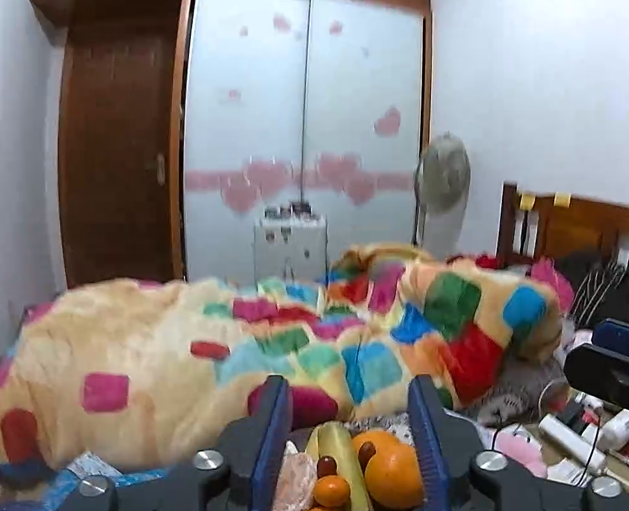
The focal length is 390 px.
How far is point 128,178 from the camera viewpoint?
2.497 metres

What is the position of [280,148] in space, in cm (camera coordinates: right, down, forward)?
(-19.8, -60.9, 217.6)

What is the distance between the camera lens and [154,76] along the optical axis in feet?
7.843

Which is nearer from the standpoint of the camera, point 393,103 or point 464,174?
point 464,174

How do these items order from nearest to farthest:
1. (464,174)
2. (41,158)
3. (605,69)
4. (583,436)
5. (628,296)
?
(583,436) < (628,296) < (605,69) < (464,174) < (41,158)

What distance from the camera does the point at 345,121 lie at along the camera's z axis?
7.331ft

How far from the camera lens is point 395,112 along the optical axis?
2297 millimetres

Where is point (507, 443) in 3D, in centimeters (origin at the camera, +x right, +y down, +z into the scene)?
(36.1, 35.3, 61.5)

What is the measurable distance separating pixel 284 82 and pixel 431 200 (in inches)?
41.81

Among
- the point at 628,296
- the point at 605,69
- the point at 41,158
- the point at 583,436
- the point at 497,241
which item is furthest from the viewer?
the point at 41,158

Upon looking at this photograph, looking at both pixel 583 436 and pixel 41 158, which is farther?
pixel 41 158

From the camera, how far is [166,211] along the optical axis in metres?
2.608

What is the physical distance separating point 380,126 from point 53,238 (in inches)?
93.73

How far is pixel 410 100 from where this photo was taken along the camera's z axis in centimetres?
230.7

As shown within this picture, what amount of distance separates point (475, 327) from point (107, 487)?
0.807 m

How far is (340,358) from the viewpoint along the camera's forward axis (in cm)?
73.9

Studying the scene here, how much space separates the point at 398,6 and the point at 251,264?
1887 millimetres

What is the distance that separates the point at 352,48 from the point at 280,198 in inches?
39.99

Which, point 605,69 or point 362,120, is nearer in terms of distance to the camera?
point 605,69

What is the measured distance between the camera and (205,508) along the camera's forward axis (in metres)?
0.065

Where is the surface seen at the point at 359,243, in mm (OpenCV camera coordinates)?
(272, -77, 2393)

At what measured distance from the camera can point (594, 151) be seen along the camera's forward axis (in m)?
1.222

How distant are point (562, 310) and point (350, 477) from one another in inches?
45.70
